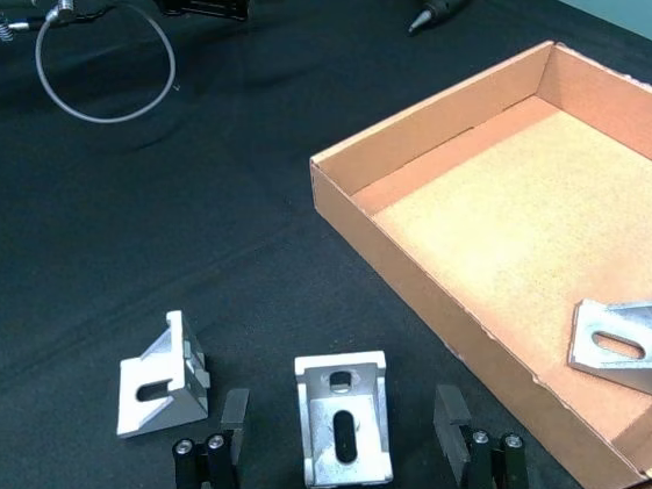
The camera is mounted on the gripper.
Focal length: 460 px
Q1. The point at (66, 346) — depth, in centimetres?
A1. 22.9 cm

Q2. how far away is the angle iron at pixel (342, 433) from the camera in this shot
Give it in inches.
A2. 7.6 in

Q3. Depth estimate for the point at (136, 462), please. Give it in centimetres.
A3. 19.4 cm

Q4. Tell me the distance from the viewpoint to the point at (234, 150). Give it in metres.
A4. 0.319 m

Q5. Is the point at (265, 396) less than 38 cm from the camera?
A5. yes

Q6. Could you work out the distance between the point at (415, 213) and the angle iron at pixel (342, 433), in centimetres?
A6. 13.6 cm

